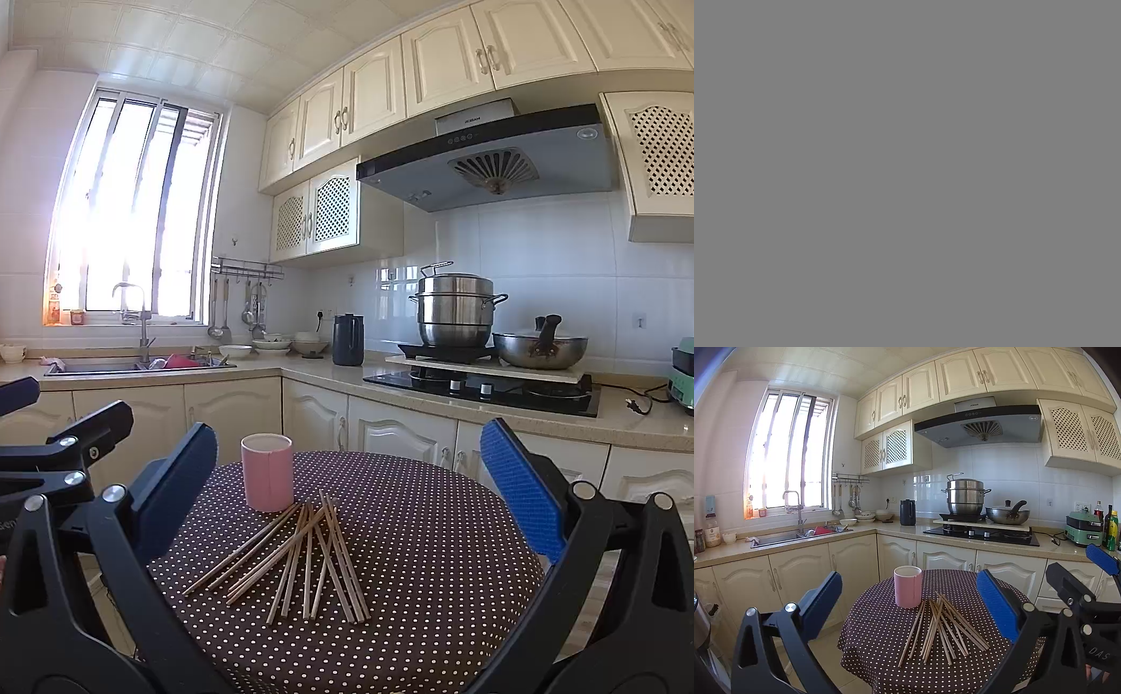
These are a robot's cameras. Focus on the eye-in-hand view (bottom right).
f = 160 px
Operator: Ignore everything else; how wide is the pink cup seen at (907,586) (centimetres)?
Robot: 7.7 centimetres
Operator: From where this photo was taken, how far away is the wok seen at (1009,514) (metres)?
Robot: 0.808 metres
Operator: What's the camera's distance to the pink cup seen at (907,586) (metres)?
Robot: 0.431 metres
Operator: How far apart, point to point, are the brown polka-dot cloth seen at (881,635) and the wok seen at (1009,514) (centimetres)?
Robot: 86.5 centimetres
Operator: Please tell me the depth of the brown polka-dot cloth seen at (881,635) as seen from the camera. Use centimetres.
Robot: 32.3 centimetres
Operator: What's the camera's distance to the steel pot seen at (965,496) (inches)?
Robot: 40.5 inches
